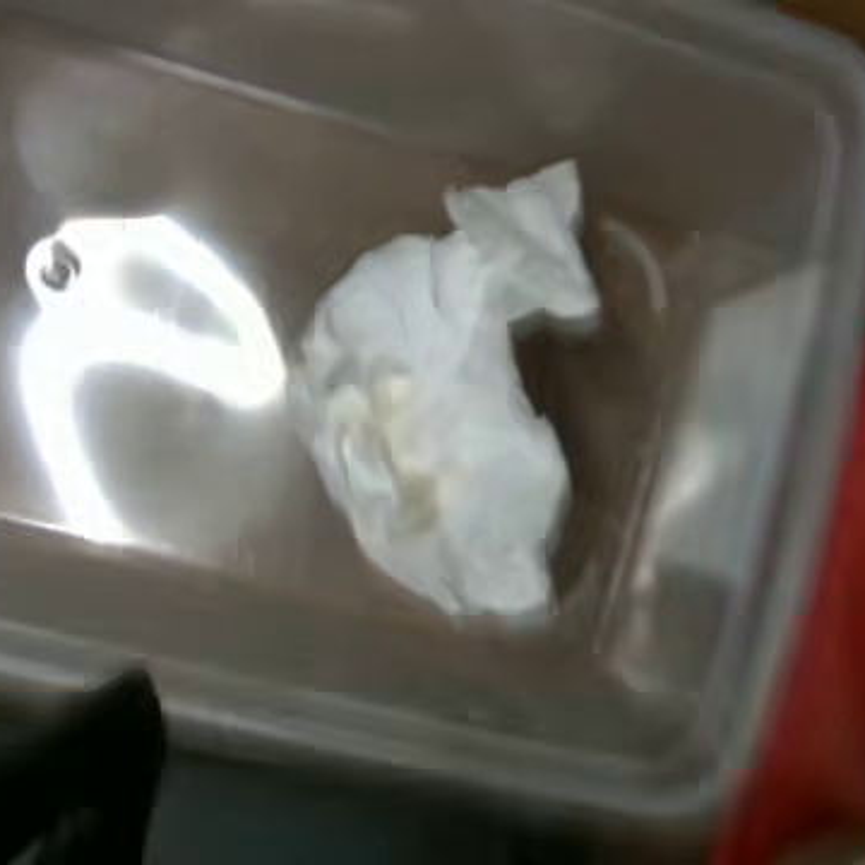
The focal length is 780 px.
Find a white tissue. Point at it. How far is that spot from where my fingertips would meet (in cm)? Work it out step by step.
Where the fingertips would meet: pixel (538, 711), depth: about 9.5 cm
White tissue: pixel (438, 457), depth: about 19.7 cm
Ahead = object depth - fingertip depth = 19.7 - 9.5 = 10.2 cm
Right of the fingertips: about -2.6 cm
Down from the fingertips: about -2.8 cm
Straight-line distance = sqrt(ahead^2 + right^2 + down^2) = sqrt(10.2^2 + (-2.6)^2 + (-2.8)^2) = 10.9 cm
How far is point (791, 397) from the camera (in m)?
0.17
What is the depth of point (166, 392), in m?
0.24
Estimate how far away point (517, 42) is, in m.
0.20
